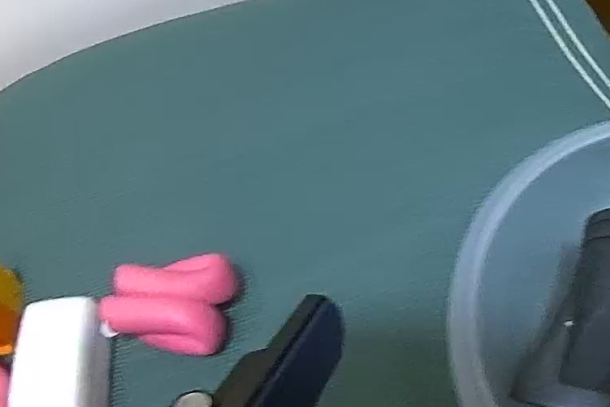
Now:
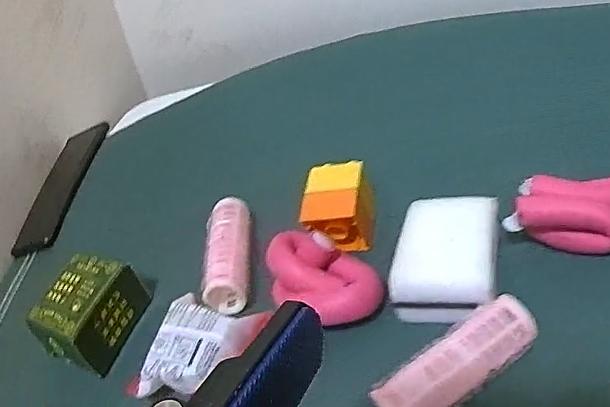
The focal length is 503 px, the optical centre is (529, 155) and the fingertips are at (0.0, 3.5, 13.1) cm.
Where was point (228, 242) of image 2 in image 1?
out of view
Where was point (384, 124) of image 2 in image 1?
[44, 186]
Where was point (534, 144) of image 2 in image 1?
[180, 197]
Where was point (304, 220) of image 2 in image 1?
out of view
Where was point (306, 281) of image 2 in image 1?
out of view
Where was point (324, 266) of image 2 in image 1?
out of view
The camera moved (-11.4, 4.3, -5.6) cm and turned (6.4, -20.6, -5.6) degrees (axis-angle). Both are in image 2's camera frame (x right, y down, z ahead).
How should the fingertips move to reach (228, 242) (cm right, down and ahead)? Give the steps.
Same point in image 1: out of view, so can't triangulate
Depth ≈ 23.8 cm
Right of the camera ≈ -16.6 cm
Down from the camera ≈ 4.8 cm
From the fingertips = (right, down, depth) - fingertips = (-16.6, 4.8, 23.8) - (0.0, 3.5, 13.1) = (-16.6, 1.3, 10.7) cm
Between the fingers? no
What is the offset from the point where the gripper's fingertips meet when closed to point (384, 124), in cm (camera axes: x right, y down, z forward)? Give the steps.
Same point in image 1: (44, 186)
Lens distortion: too large to triangulate
Depth ≈ 33.1 cm
Right of the camera ≈ -9.9 cm
Down from the camera ≈ -2.1 cm
From the fingertips = (right, down, depth) - fingertips = (-9.9, -2.1, 33.1) - (0.0, 3.5, 13.1) = (-9.9, -5.6, 20.0) cm
Between the fingers? no
